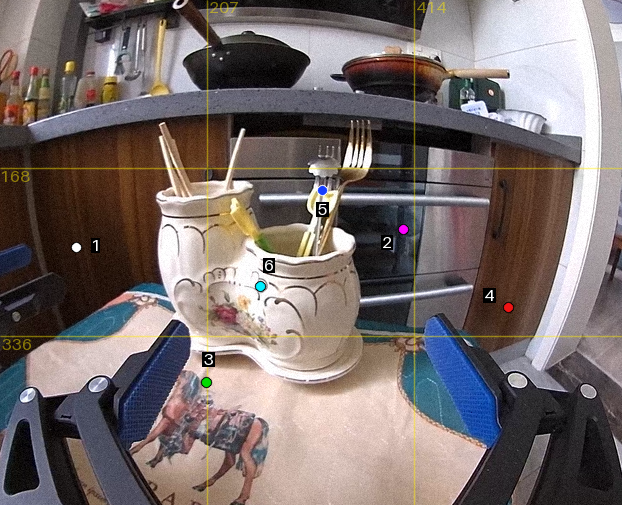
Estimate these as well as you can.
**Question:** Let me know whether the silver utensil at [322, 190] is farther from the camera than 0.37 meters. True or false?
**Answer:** false

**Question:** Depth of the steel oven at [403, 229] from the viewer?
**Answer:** 0.592 meters

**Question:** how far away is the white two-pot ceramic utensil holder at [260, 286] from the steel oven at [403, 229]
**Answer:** 0.462 meters

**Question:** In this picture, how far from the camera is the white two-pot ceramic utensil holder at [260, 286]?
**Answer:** 0.197 meters

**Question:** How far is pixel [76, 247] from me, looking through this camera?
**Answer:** 0.472 meters

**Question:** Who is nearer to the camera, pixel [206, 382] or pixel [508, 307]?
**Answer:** pixel [206, 382]

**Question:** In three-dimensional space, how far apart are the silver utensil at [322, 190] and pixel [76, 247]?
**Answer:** 0.552 meters

